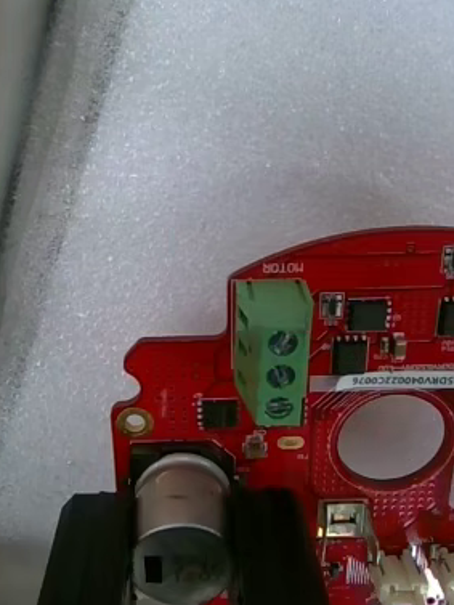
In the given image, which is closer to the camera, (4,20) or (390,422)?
(4,20)

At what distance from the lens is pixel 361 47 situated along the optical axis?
0.098m

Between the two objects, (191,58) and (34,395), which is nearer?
(191,58)

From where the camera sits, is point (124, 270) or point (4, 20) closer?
point (4, 20)

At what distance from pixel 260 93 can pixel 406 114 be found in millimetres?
25

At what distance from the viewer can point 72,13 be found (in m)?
0.090

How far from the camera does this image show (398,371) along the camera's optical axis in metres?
0.107

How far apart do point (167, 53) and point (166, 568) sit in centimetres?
8.0

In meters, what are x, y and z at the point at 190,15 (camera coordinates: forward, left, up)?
(0.093, 0.006, 0.045)

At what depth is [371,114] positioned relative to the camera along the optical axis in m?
0.104

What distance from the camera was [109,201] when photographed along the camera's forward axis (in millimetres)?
107

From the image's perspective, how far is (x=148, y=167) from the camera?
0.105 meters

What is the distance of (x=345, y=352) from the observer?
0.343ft

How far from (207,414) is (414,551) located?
4.7 cm

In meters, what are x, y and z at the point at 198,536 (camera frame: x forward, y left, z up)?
(0.100, 0.004, -0.034)

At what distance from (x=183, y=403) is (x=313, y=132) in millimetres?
50

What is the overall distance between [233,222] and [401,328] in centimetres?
3.3

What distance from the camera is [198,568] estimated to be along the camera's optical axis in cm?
10.2

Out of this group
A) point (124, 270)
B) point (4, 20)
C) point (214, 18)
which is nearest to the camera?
point (4, 20)

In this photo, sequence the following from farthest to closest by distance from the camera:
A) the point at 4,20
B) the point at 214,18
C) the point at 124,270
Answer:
1. the point at 124,270
2. the point at 214,18
3. the point at 4,20

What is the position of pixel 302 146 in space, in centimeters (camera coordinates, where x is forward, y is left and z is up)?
(10.6, -1.3, 2.6)

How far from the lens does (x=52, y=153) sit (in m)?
0.102
